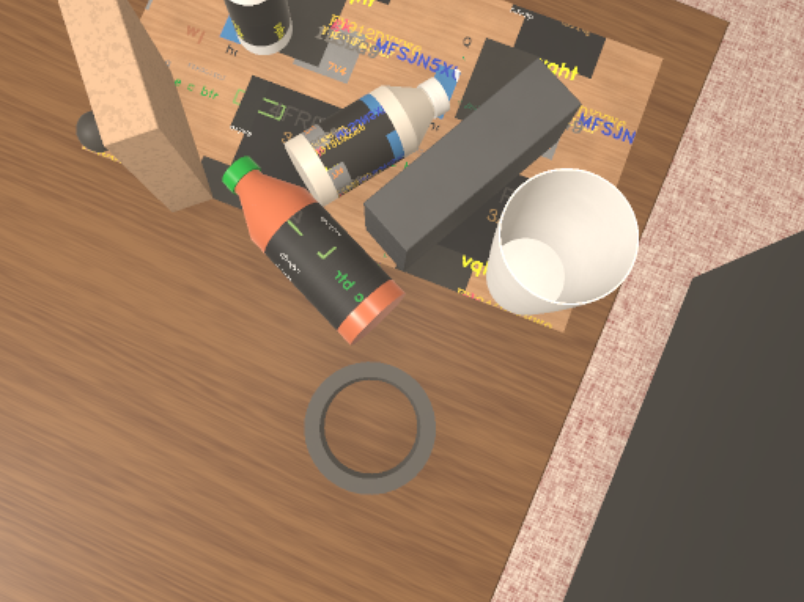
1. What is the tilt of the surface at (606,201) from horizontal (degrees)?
86
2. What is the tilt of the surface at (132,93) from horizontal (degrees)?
0
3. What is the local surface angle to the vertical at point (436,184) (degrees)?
90
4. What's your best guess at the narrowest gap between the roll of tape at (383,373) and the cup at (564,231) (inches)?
3.6
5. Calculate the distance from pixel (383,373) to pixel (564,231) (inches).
7.1
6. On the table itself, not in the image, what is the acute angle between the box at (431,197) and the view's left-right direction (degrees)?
41
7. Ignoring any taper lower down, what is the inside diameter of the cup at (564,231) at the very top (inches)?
3.5
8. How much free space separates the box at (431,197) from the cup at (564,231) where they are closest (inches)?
1.1
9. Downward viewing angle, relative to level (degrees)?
81
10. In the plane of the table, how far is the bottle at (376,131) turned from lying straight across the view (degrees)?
32
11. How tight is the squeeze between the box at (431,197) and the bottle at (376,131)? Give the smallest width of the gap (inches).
0.7
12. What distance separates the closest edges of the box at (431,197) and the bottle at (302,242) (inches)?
0.6
